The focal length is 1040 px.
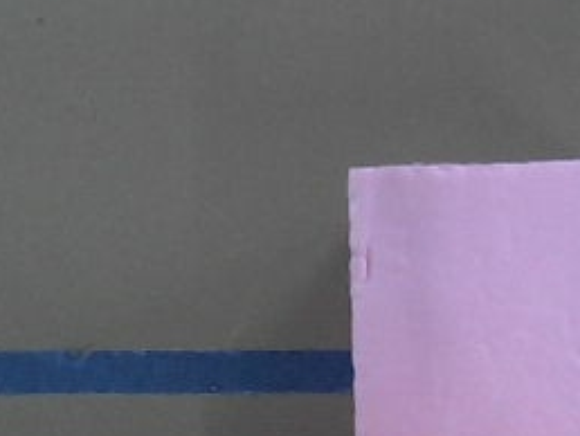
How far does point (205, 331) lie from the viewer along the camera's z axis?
0.238 metres

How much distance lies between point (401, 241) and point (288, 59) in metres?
0.081

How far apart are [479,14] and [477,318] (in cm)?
9.3

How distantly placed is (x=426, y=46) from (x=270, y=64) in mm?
36

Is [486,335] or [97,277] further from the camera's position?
[97,277]

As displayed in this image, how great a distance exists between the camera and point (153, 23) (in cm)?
24.8

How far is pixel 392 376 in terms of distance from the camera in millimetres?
173

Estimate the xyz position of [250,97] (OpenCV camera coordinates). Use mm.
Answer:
(-9, -27, 243)

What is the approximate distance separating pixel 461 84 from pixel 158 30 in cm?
7.1

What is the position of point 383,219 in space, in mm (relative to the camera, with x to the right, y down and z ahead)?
(16, 0, 177)

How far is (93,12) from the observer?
250 mm

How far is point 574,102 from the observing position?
23.4 cm

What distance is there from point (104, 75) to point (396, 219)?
0.099m

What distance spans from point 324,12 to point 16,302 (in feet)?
0.317

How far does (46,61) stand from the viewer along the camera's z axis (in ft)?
0.819

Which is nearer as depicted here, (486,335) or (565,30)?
(486,335)

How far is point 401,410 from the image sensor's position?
172mm

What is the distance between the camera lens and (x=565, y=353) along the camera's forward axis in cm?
17.0

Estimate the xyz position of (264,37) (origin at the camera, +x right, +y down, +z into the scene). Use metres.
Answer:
(-0.006, -0.041, 0.245)

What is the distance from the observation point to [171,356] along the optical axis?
0.780 ft

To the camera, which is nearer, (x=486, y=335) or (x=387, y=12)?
(x=486, y=335)
